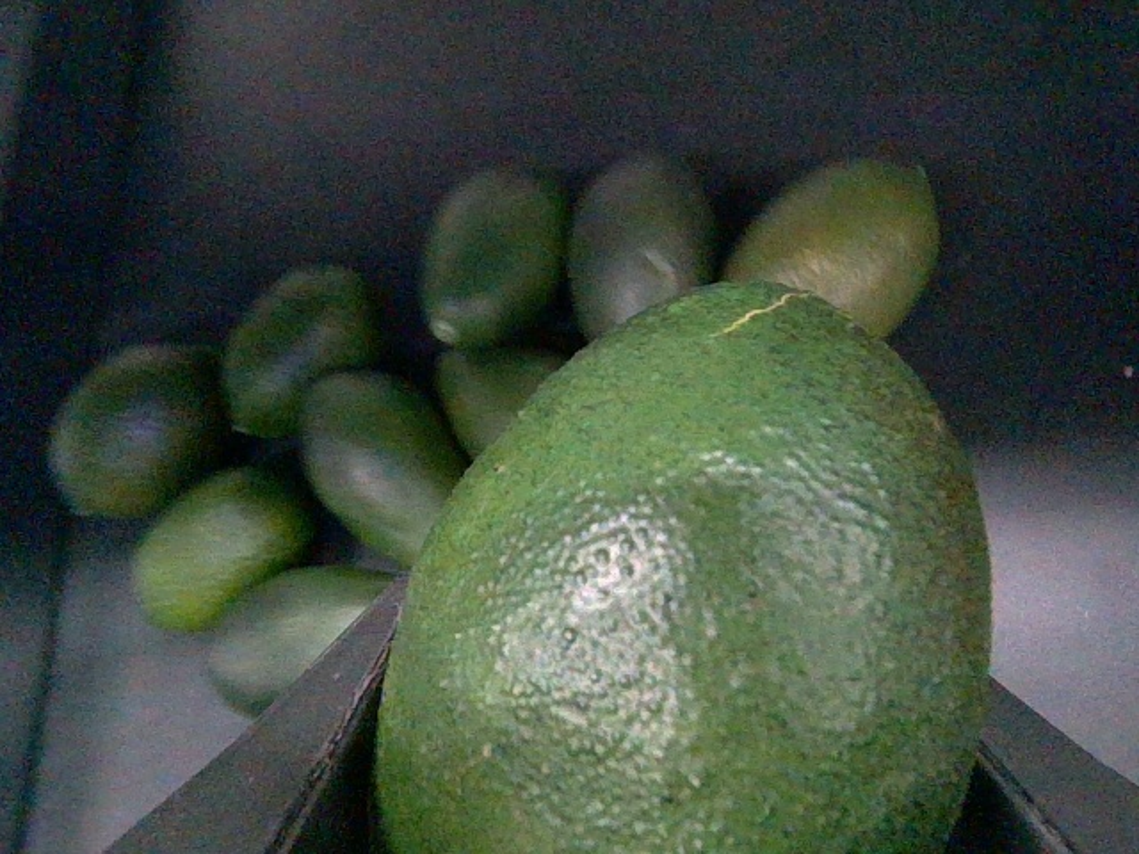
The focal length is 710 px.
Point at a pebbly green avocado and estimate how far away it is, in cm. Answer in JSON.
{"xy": [694, 589], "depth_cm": 5.8}
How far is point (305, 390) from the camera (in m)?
0.302
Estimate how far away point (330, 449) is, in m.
0.282
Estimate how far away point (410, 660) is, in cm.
6.6
